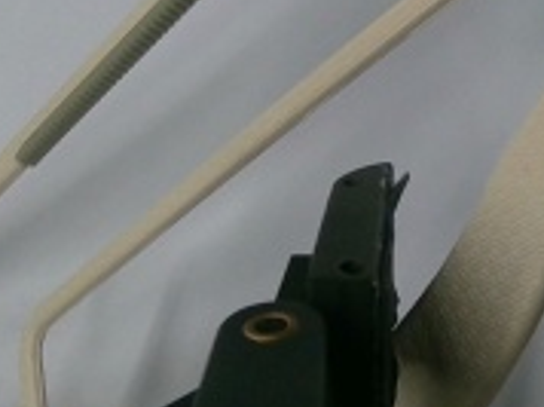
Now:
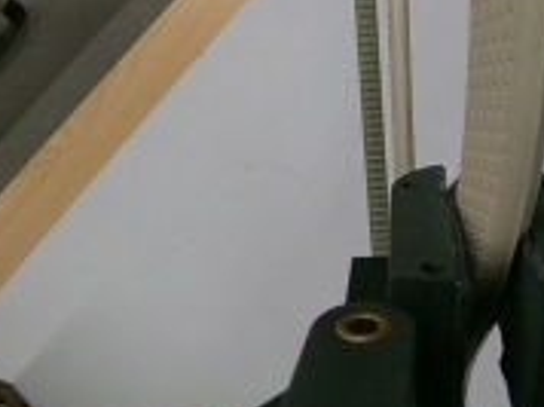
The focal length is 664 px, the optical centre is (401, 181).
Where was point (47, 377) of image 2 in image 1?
out of view
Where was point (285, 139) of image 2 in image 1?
[9, 288]
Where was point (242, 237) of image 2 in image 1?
out of view
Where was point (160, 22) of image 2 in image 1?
out of view
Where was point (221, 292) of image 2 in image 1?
out of view
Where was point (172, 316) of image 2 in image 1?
out of view
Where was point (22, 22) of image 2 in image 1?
out of view
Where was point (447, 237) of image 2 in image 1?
on the gripper
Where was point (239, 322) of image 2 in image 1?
out of view
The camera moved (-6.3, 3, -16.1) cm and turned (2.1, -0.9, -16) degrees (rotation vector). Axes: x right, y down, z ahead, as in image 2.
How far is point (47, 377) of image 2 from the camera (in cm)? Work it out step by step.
Same point in image 1: out of view, so can't triangulate
Depth by eye ≈ 34.9 cm
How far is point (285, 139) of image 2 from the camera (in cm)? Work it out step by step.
Same point in image 1: (9, 288)
Lens distortion: small
Without the rotation = (9, 288) rotated by (-2.1, 0.9, 16) degrees = (4, 201)
Disparity in x = 4 - 285 = -281 px
Pixels from centre = 4 - 401 = -397 px
Depth = (focal length · move right - pixels from centre · move ahead) / disparity = (664 · (-6.3) - (-397) · (-16.1)) / (-281) = (-4183.2 - 6391.7) / (-281) = -10574.9 / (-281) = 37.6 cm
